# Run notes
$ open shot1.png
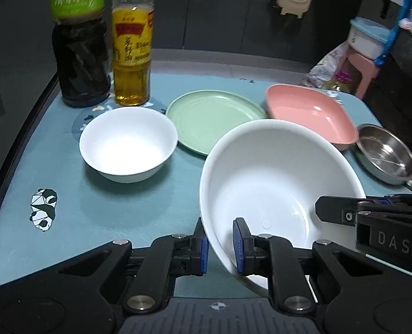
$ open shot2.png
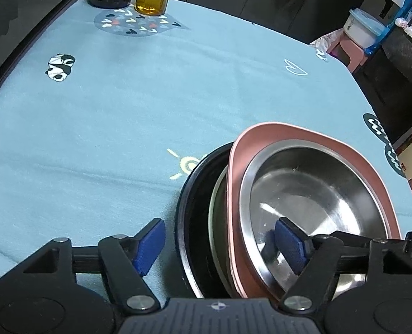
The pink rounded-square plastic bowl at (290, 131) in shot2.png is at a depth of 18.5 centimetres.
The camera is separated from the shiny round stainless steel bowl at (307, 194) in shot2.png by 19.0 centimetres.
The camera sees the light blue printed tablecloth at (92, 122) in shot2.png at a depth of 23.1 centimetres.
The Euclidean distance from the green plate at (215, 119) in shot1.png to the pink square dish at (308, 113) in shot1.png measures 16.2 centimetres.
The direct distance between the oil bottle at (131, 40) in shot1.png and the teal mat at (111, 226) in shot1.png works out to 22.1 centimetres.
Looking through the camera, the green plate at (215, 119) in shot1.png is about 37.0 centimetres away.
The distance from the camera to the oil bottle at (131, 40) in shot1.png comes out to 30.0 centimetres.
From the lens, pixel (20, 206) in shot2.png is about 16.6 centimetres away.
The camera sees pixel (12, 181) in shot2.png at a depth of 17.4 centimetres.
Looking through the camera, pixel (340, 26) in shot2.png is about 145.7 centimetres away.
